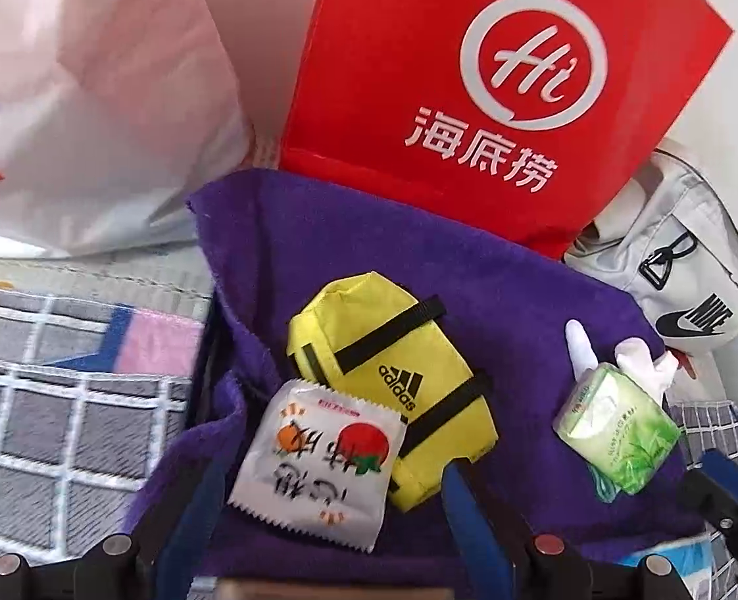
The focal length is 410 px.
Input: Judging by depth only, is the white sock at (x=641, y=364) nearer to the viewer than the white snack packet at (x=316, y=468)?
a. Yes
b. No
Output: b
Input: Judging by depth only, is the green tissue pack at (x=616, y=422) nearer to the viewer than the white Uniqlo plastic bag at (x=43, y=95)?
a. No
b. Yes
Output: a
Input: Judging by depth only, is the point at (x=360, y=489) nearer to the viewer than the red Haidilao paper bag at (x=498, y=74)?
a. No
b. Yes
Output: b
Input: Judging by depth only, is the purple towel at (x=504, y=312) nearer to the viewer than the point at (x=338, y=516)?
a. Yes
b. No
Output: b
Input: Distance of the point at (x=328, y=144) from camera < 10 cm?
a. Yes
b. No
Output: b
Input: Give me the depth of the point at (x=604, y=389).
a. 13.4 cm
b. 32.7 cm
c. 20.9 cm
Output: c
